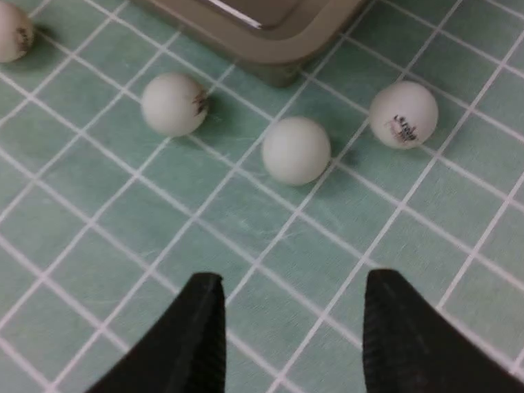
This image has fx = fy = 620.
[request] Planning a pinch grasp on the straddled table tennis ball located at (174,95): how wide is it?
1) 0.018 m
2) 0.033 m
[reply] 2
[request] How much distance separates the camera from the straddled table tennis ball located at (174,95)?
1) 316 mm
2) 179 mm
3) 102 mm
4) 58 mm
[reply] 1
